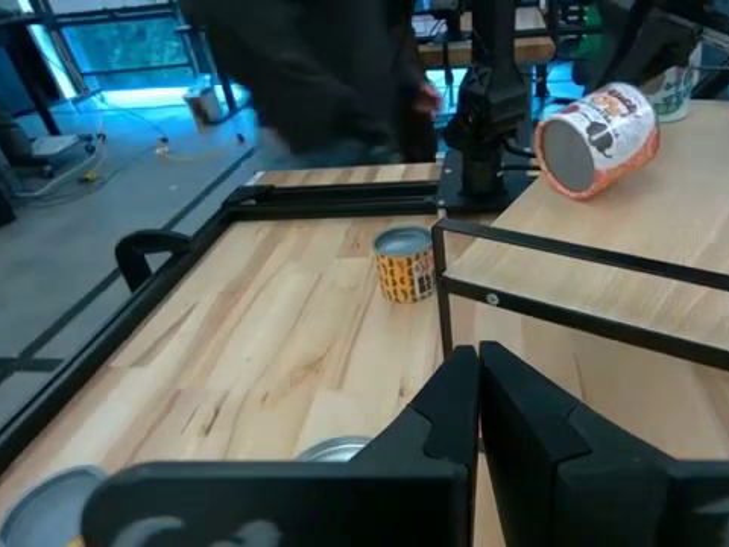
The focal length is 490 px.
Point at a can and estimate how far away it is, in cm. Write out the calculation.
Position in the image: (597, 139)
Opposite edges: (574, 103), (619, 178)
Size in pixels = sqrt((619 - 574)**2 + (178 - 103)**2) = 87 px
Physical size ~ 5.7 cm
Depth = focal length * physical size / size in pixels = 490 * 5.7 / 87 = 32.1 cm
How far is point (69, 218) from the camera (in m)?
2.698
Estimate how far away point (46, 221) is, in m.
2.686
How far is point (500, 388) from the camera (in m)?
0.083
